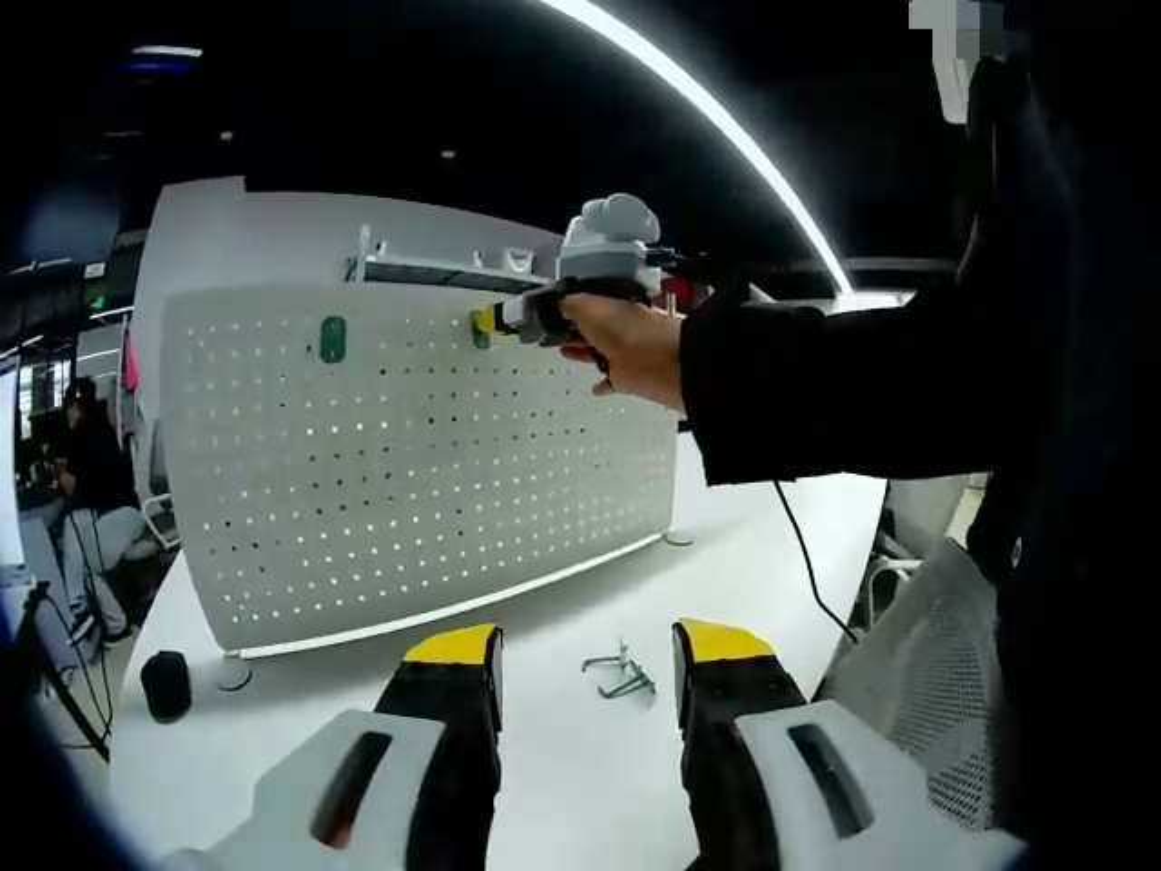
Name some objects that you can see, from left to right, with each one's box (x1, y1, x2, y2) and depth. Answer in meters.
1. white pegboard: [161, 285, 677, 650], 0.317 m
2. green plastic part: [319, 316, 346, 365], 0.295 m
3. metal shelf: [345, 256, 550, 294], 2.094 m

